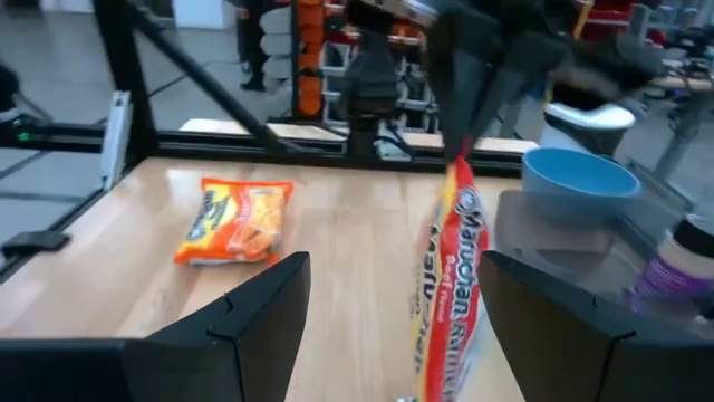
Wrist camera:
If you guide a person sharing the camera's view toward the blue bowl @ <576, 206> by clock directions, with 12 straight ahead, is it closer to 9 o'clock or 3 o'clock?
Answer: 3 o'clock
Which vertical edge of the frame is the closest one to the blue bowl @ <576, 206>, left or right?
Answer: right
